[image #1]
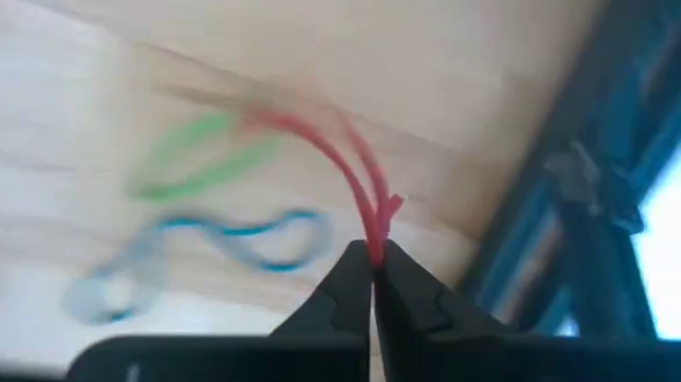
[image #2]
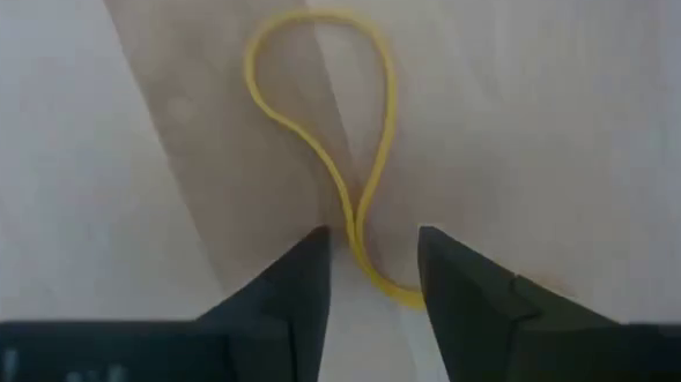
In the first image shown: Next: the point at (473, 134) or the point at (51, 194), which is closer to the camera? The point at (51, 194) is in front.
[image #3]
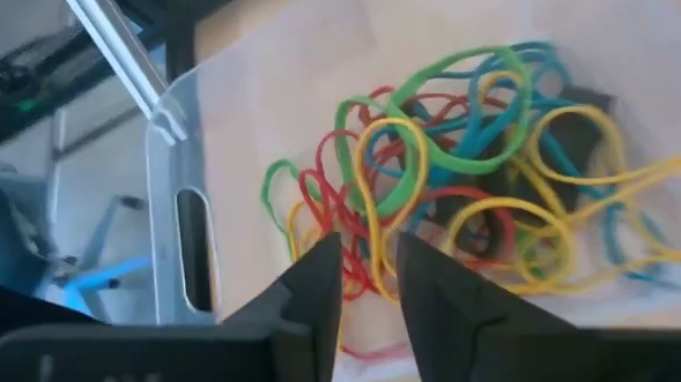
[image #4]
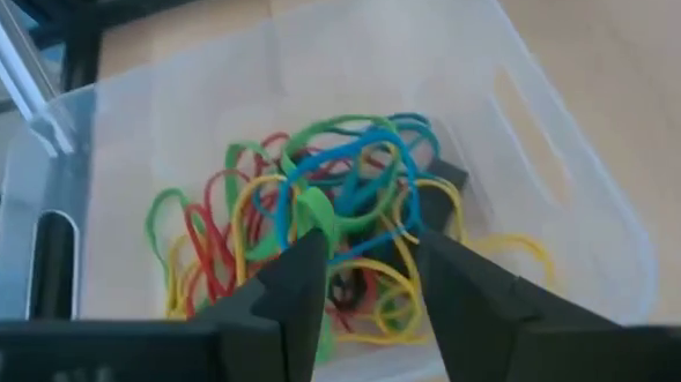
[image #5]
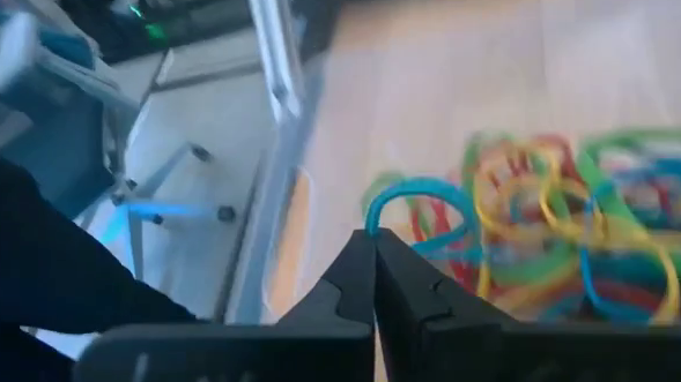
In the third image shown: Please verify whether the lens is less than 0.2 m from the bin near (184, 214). No.
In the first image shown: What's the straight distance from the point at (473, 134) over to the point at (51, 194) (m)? They're about 0.203 m apart.
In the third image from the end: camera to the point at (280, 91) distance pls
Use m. I'd estimate 0.245 m.
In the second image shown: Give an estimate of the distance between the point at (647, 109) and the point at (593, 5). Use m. Around 0.035 m.
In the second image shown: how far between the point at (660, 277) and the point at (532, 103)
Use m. About 0.075 m, straight-line.
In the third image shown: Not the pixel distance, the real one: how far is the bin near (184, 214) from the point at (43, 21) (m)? 3.029 m or so.
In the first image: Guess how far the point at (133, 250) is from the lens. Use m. The point at (133, 250) sits about 0.181 m away.
